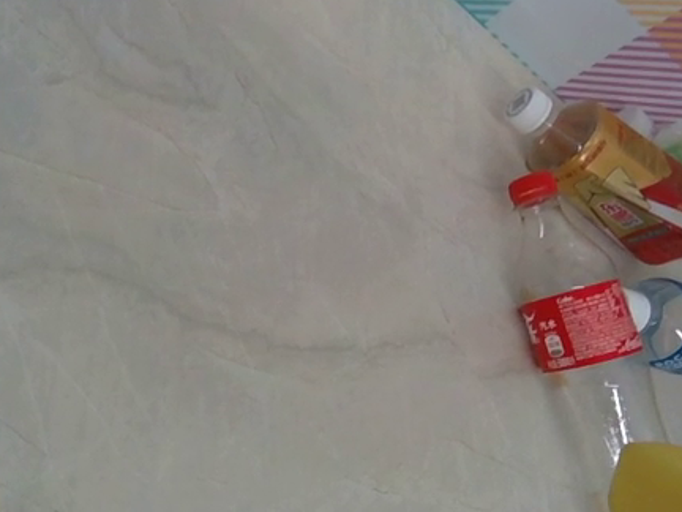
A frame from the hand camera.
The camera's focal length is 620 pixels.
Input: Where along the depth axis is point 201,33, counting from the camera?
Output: 35.2 centimetres from the camera.
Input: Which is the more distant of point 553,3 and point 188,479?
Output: Point 553,3 is the farther one.
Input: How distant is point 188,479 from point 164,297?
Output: Just about 8.4 centimetres.
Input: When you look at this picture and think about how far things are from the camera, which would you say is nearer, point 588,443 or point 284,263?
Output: Point 284,263 is nearer.
